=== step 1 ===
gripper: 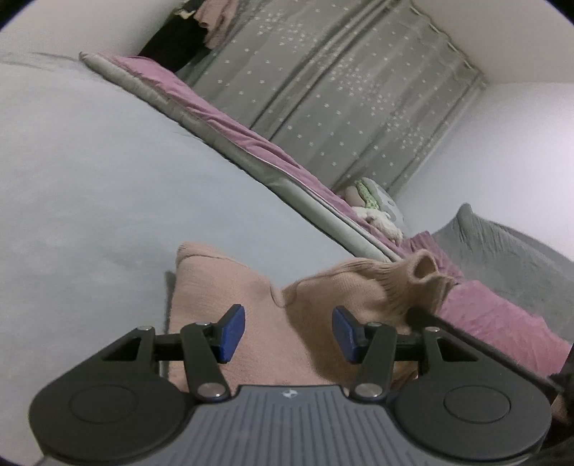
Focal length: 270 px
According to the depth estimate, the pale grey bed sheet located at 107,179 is 0.29 m from the camera.
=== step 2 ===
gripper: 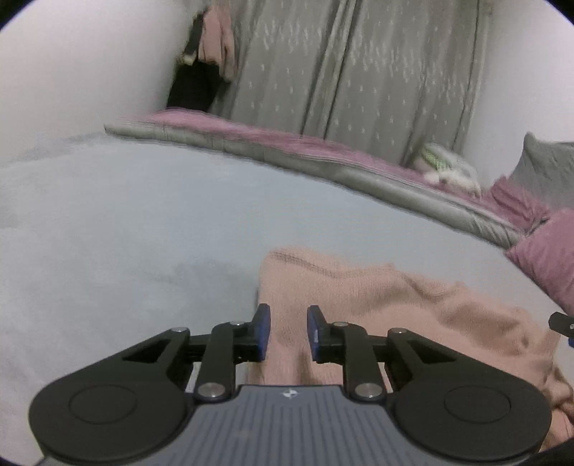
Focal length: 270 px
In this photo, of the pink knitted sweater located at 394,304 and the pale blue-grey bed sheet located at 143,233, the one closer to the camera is the pink knitted sweater.
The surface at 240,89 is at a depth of 2.09 m.
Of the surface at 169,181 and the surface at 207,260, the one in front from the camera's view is the surface at 207,260.
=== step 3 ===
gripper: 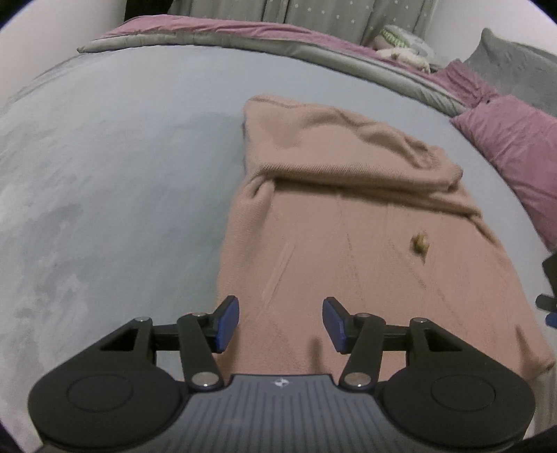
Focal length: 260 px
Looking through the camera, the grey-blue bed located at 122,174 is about 0.26 m away.
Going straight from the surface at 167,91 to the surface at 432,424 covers 0.60 m.
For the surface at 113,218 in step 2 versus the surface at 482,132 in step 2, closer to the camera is the surface at 113,218 in step 2.
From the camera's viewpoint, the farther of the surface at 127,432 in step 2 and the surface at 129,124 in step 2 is the surface at 129,124 in step 2.
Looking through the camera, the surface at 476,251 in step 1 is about 1.22 m away.
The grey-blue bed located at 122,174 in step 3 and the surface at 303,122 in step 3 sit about 0.25 m from each other.
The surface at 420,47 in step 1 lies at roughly 1.83 m from the camera.
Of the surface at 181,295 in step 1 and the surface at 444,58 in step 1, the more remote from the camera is the surface at 444,58 in step 1.
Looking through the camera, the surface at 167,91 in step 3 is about 0.44 m away.
